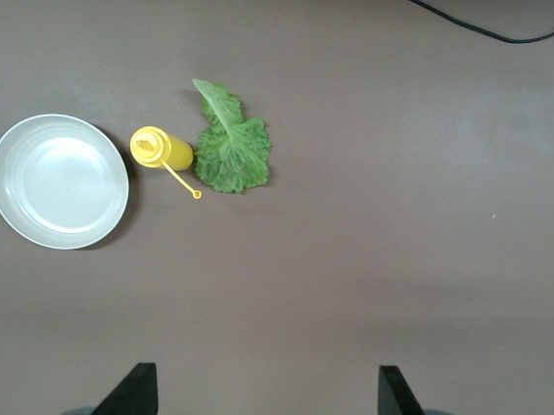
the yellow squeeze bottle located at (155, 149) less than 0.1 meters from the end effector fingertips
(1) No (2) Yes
(1)

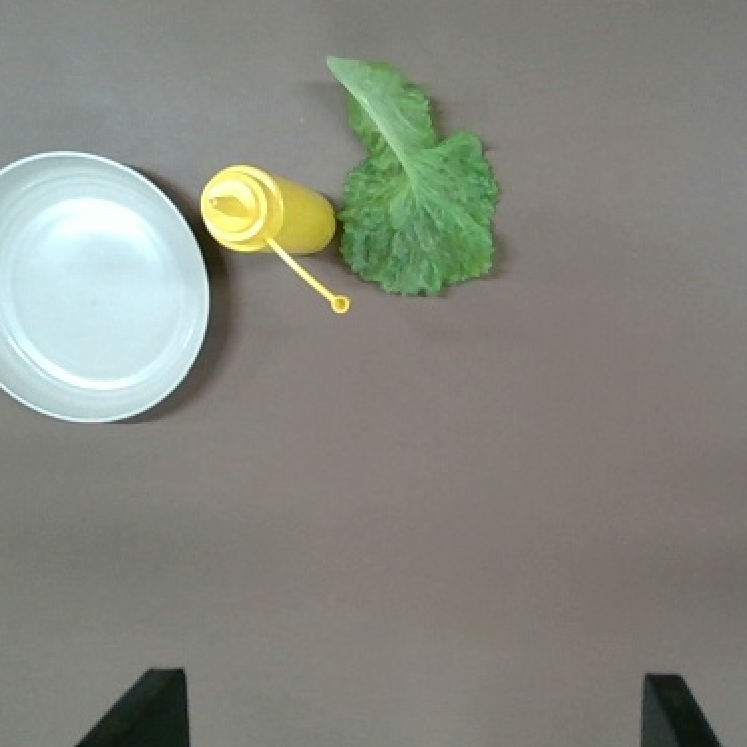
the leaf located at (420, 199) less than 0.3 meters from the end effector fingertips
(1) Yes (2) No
(2)

